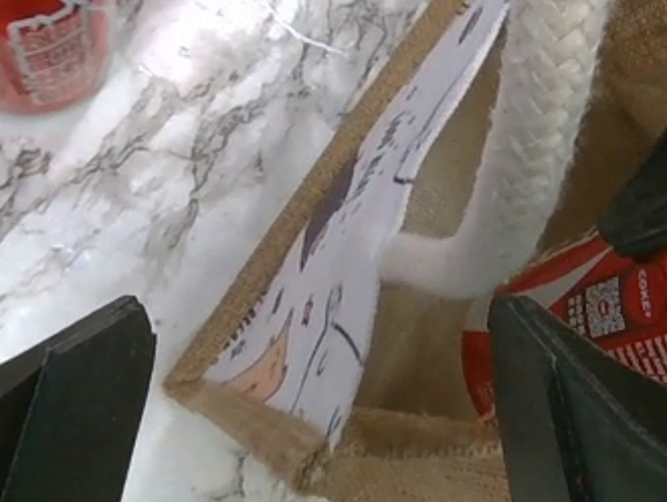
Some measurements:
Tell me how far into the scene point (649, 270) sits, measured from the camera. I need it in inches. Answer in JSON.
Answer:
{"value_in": 6.8}
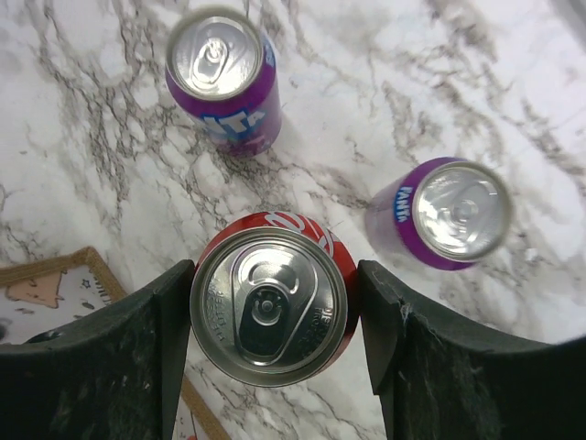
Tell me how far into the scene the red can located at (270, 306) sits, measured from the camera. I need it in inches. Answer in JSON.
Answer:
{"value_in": 4.8}
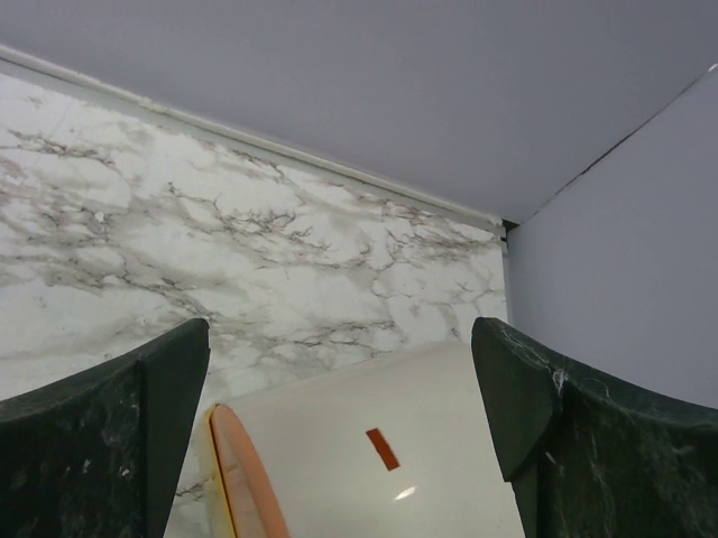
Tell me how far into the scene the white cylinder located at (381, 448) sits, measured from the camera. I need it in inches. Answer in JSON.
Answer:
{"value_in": 8.4}
